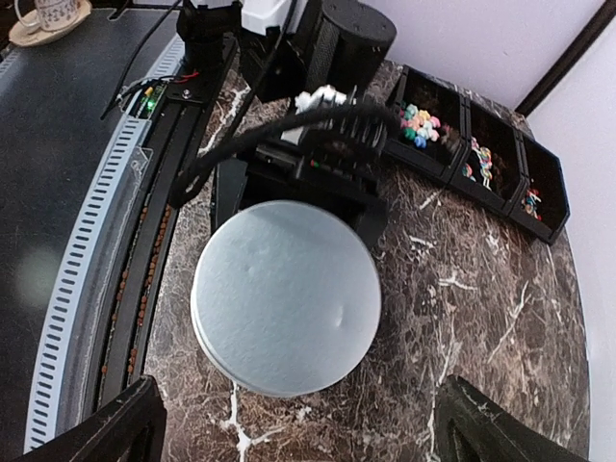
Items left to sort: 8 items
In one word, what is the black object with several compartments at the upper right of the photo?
Tray

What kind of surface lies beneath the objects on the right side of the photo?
The surface is brownish-grey with pale veins, resembling marble.

how far forward must the claw go to be level with the point near (284, 298)
(Unit: millimeters)
51 mm

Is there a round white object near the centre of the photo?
Yes, a round white object is visible near the centre.

Quick one: lateral offset from the jaws to the point near (284, 298)? (Unit: millimeters)
7 mm left

Based on the wrist camera, what up or down move of the end effector aligns it with the point near (284, 298)? (Unit: millimeters)
1 mm up

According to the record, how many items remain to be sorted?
8 items

